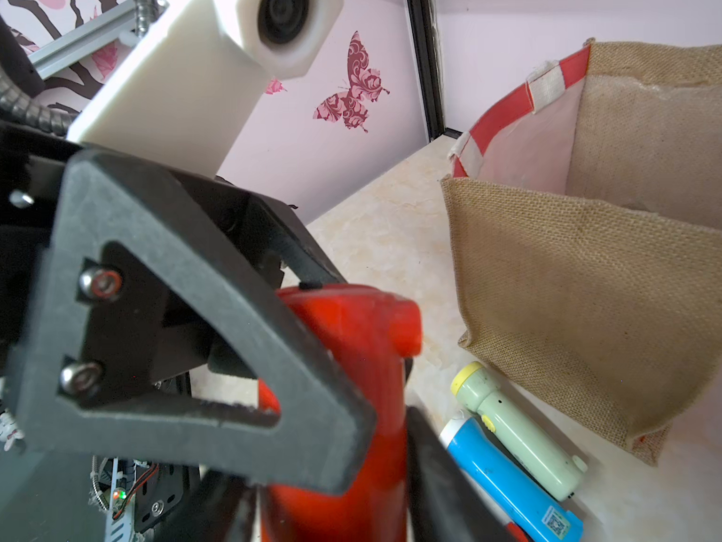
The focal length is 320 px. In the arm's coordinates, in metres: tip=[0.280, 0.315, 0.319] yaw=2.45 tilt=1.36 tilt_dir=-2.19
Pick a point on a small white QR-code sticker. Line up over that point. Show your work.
Small white QR-code sticker: pixel (556, 523)
Spot straight below the gripper: (332, 429)
Offset right in the image: about 0.047 m
Offset up in the image: about -0.027 m
Image right, in the arm's axes = (cos(yaw), sin(yaw)) = (cos(2.45), sin(2.45)) = (-0.770, 0.638)
Image up, in the arm's axes = (-sin(yaw), cos(yaw)) = (-0.638, -0.770)
Move = offset right * image right + offset up * image up = 0.047 * (-0.770, 0.638) + (-0.027) * (-0.638, -0.770) = (-0.019, 0.051) m
Target = tip + move = (0.280, 0.315) + (-0.019, 0.051) = (0.261, 0.366) m
Length of the move = sqrt((-0.019)^2 + 0.051^2) = 0.054 m
Lined up already (within 0.02 m)? 0.054 >= 0.02, so no
